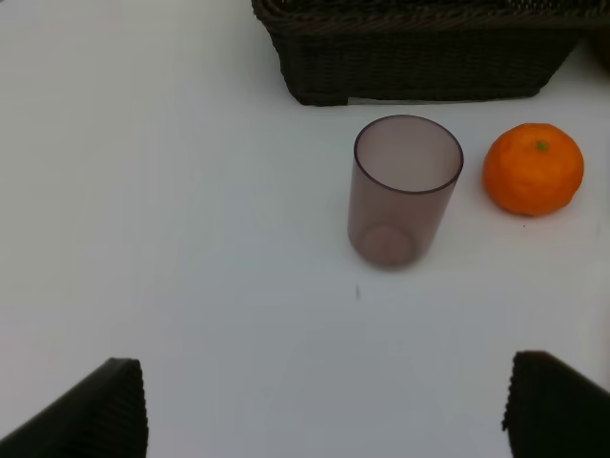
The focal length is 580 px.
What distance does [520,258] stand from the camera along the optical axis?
0.436 m

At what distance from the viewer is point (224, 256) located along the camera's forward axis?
43.8cm

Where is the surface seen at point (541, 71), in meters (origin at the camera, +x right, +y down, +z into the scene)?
(0.203, -0.132, 0.498)

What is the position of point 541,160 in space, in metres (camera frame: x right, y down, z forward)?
(0.177, -0.049, 0.433)

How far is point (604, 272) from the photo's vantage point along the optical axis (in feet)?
1.407

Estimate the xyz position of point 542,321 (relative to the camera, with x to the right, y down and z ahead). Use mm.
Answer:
(167, 65, 406)

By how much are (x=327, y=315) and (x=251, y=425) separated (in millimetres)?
91

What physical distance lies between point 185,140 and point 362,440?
28.8 cm

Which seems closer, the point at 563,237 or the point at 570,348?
the point at 570,348

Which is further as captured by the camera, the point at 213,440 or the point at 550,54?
the point at 550,54

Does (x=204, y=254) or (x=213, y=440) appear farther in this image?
(x=204, y=254)

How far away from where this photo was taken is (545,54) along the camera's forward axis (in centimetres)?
48.0

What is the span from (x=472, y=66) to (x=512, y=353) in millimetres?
241

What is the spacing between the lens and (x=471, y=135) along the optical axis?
19.97 inches

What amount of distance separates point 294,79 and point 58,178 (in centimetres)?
21.4

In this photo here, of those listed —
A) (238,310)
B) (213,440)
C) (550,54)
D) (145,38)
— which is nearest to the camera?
(213,440)

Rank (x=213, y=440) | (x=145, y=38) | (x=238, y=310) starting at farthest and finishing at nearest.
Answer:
(x=145, y=38) → (x=238, y=310) → (x=213, y=440)

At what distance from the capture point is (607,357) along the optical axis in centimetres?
39.1

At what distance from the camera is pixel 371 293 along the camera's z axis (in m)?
0.420

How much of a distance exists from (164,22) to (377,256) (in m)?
0.351

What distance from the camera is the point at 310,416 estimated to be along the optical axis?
37.0 cm

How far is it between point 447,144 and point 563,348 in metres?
0.159

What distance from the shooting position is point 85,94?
1.761 ft
